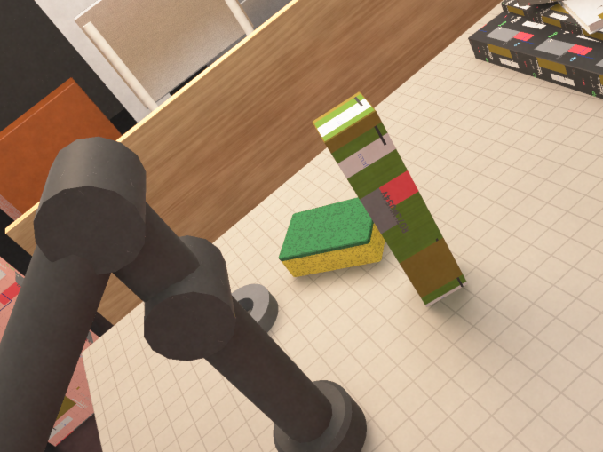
(1) Distance from the box near (x=390, y=196) to the point at (x=590, y=405) (cm)? No need to be exact.
Solution: 20
(2) Distance from the sponge near (x=330, y=239) to the point at (x=270, y=324) (cm)? No need to be exact.
Solution: 11
(3) Distance from the point at (x=305, y=352) to the point at (x=122, y=61) (cm)? No need to be exact.
Solution: 138
(4) Distance from the point at (x=463, y=300) to the point at (x=337, y=206) (cm)? No need to be exact.
Solution: 19
(5) I need to know which is nearer the camera, the box near (x=390, y=196) or the sponge near (x=330, y=239).
Solution: box
